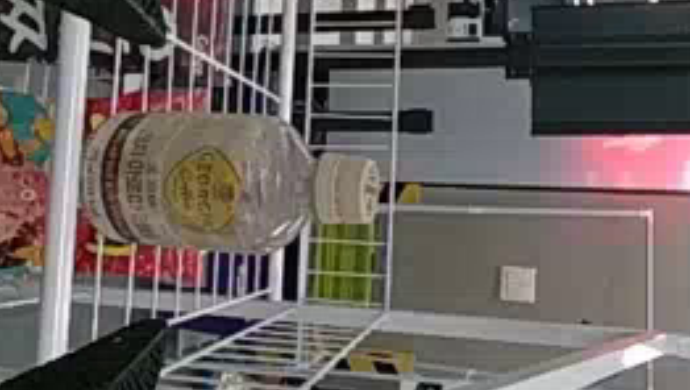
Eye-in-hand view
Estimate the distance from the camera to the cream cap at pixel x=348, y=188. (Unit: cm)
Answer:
24 centimeters
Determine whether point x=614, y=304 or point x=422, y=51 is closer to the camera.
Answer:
point x=422, y=51
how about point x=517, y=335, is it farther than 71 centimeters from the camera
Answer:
nope
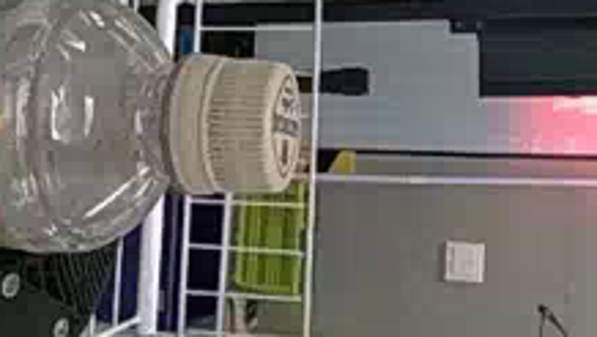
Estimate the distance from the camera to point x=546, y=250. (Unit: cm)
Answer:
182 centimeters
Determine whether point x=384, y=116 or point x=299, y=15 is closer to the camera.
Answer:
point x=299, y=15
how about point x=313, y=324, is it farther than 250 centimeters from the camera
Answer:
nope
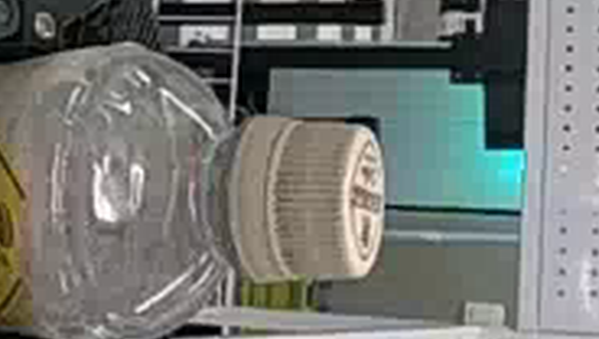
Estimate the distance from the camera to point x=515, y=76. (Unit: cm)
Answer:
145 centimeters
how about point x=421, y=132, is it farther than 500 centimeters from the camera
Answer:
nope
